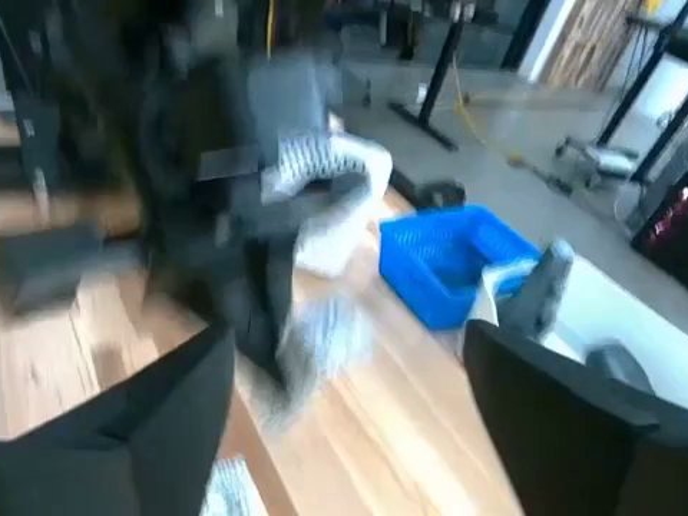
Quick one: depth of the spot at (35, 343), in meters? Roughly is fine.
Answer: 0.32 meters
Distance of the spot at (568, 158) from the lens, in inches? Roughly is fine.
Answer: 141 inches
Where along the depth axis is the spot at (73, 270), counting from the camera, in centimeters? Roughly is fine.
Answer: 15 centimeters
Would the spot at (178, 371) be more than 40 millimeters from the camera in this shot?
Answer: Yes
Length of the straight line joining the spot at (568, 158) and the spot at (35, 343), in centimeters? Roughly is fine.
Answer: 386 centimeters
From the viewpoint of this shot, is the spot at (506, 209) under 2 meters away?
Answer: No
